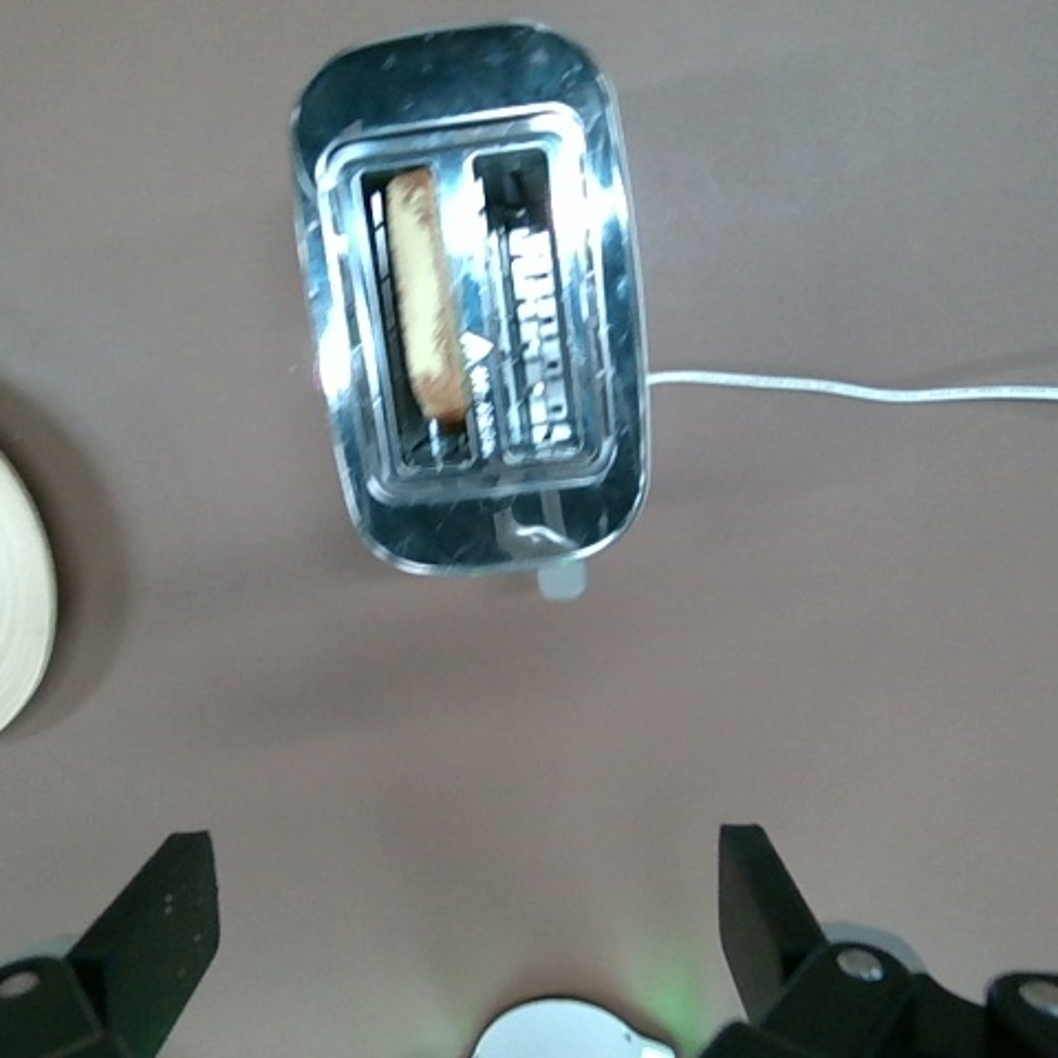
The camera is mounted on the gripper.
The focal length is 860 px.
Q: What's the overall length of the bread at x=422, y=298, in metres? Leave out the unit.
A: 0.12
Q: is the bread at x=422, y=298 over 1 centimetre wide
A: Yes.
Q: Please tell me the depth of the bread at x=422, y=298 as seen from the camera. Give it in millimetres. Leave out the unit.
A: 399
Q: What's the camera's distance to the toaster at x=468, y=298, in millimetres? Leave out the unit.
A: 399
